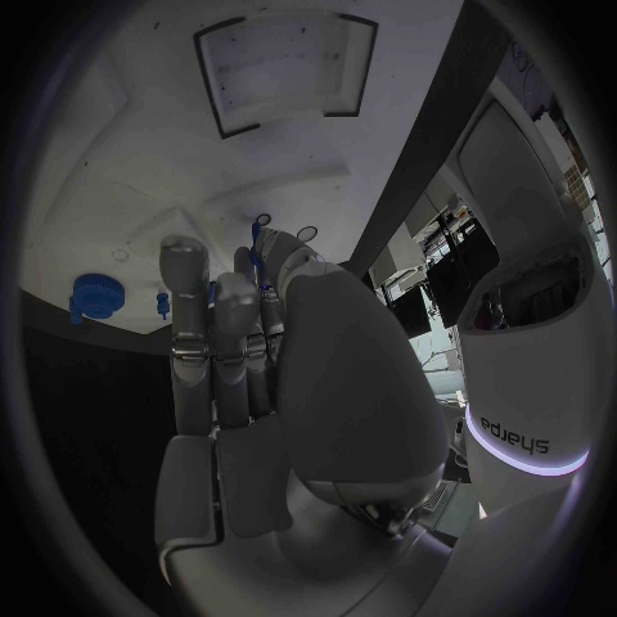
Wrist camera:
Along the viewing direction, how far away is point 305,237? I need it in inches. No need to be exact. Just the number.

7

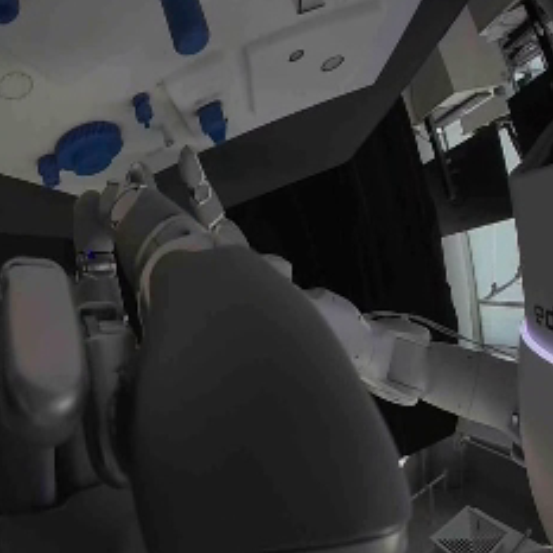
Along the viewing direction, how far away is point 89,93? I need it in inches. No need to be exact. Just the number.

7

